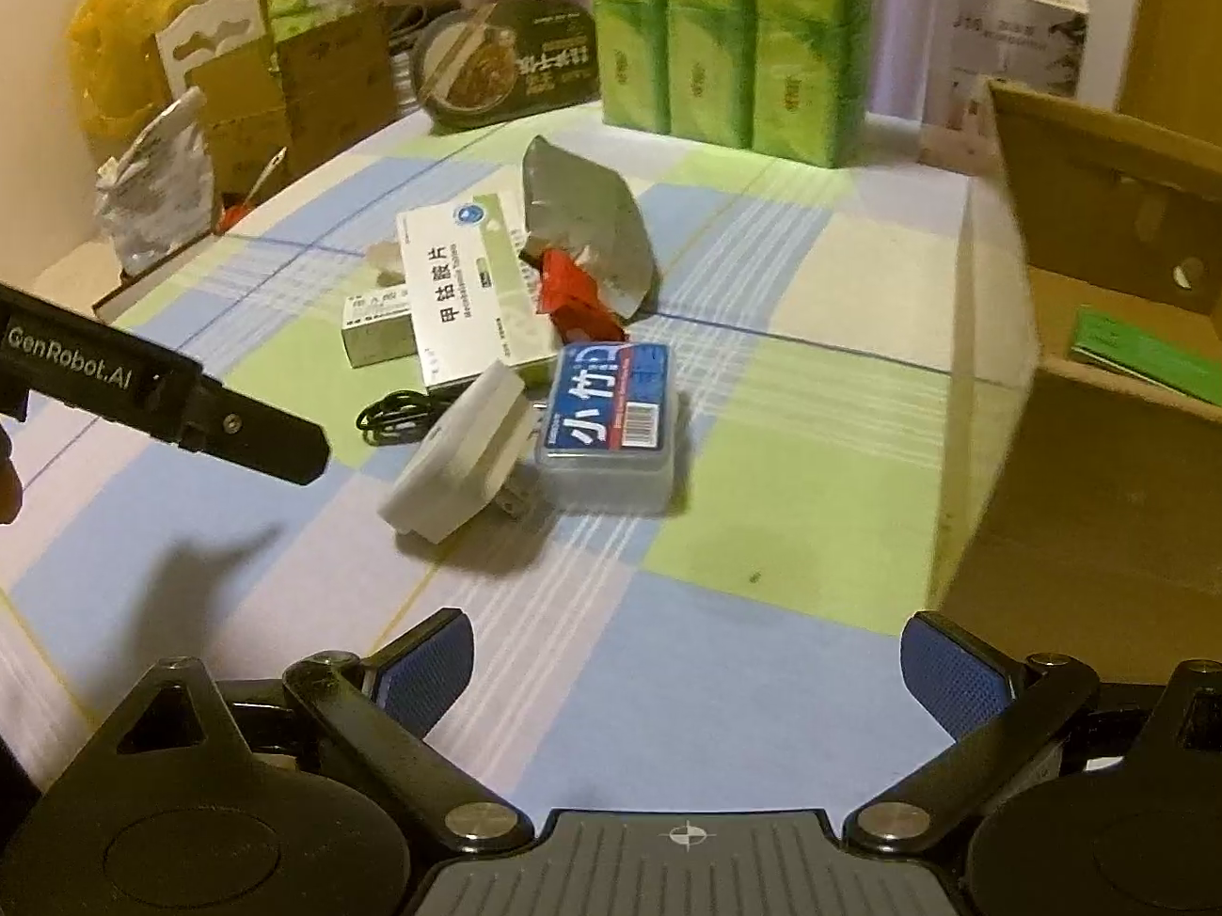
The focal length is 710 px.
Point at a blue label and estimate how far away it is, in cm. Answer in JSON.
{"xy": [612, 386], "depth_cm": 30.4}
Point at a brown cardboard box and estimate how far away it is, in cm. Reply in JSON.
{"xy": [1146, 530], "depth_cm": 16.9}
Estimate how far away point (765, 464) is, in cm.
31.4
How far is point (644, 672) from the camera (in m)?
0.237
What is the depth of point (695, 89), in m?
0.572
